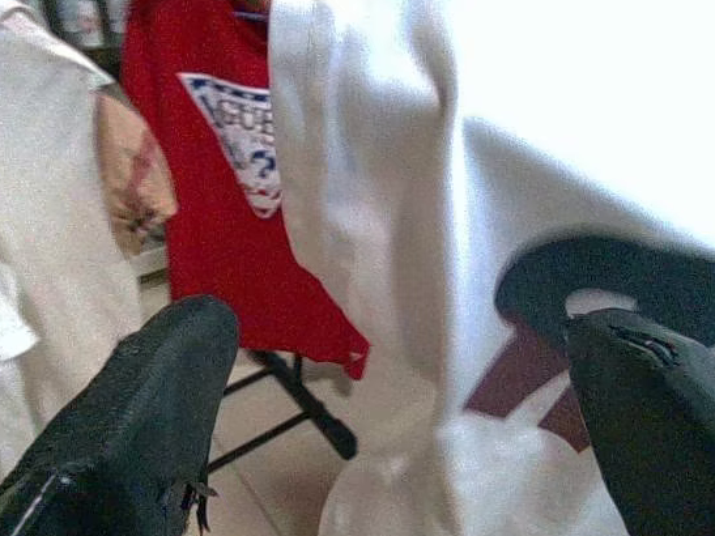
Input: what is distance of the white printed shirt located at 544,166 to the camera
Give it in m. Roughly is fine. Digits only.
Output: 0.11
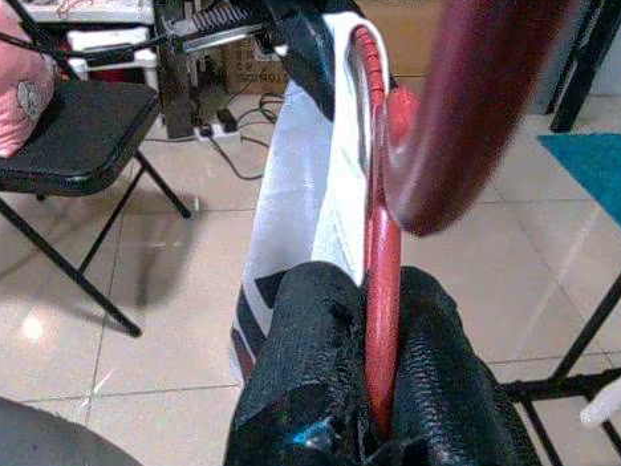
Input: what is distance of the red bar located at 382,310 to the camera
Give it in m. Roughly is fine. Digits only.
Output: 0.07
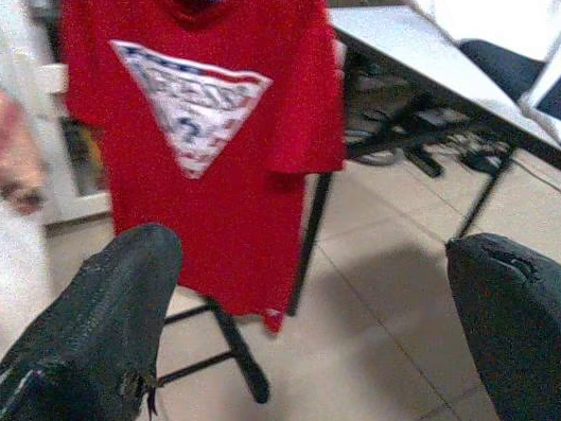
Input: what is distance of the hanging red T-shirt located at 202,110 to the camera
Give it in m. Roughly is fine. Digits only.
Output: 0.63
